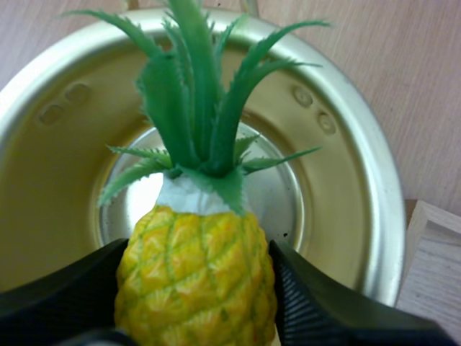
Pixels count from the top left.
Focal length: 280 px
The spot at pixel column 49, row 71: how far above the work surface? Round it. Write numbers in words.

Seven centimetres.

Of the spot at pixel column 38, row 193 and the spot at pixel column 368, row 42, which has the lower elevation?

The spot at pixel column 368, row 42.

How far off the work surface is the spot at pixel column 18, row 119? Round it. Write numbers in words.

Seven centimetres.

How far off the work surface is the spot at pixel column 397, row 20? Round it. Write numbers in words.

Zero centimetres.

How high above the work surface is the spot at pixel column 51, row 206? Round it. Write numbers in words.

Four centimetres.

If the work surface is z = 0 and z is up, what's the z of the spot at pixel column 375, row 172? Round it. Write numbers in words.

Seven centimetres.

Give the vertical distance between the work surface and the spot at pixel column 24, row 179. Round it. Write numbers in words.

Five centimetres.

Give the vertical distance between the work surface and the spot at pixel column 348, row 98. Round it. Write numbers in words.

Seven centimetres.

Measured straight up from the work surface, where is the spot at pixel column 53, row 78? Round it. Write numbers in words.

Seven centimetres.

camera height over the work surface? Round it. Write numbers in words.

Seventeen centimetres.

